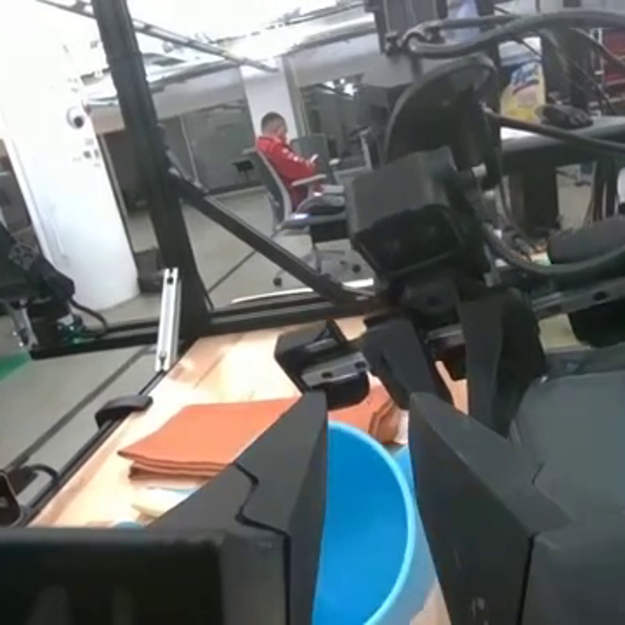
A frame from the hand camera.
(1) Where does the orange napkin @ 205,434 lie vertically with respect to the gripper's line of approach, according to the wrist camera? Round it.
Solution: Down by 22 centimeters
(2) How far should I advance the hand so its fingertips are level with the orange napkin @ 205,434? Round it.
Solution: ~34 centimeters
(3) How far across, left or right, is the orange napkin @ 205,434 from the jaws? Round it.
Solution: Left by 11 centimeters
